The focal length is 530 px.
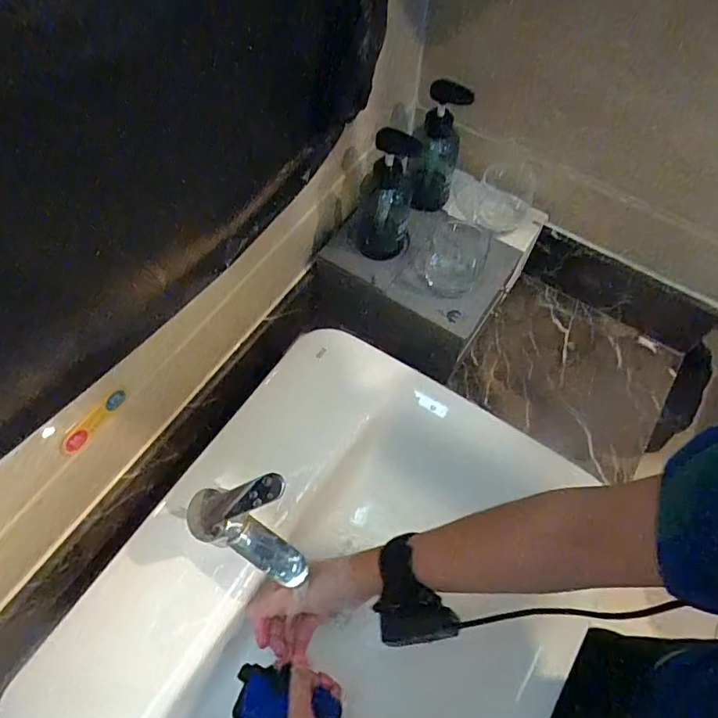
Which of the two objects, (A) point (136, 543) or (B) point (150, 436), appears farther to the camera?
(B) point (150, 436)

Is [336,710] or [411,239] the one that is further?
[411,239]

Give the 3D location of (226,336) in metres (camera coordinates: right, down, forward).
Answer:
(-0.171, -0.029, 0.683)

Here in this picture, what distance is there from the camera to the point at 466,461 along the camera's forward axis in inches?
25.83

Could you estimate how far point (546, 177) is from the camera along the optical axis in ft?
2.408

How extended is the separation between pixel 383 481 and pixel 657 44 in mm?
541

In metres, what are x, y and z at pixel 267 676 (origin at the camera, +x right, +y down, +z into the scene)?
(-0.087, 0.302, 0.501)

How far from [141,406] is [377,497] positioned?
0.308 meters

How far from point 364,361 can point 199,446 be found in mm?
235

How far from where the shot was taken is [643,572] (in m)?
0.373

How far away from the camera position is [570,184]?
75.8cm

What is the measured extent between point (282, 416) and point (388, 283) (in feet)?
0.708

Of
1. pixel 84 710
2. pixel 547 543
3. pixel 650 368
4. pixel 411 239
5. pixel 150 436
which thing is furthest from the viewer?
pixel 650 368

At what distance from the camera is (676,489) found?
325 mm

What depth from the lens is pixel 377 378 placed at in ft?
2.174

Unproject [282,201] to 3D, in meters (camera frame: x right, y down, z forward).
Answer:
(-0.071, -0.146, 0.490)

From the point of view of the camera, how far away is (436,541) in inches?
18.86

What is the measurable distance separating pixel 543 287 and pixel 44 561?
734mm

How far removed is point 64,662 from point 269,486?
10.70 inches

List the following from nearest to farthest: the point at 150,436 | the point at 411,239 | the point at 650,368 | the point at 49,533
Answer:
the point at 49,533 → the point at 150,436 → the point at 411,239 → the point at 650,368

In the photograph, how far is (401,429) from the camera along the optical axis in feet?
2.165

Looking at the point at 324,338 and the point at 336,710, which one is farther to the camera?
the point at 324,338

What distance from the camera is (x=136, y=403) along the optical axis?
0.619 meters
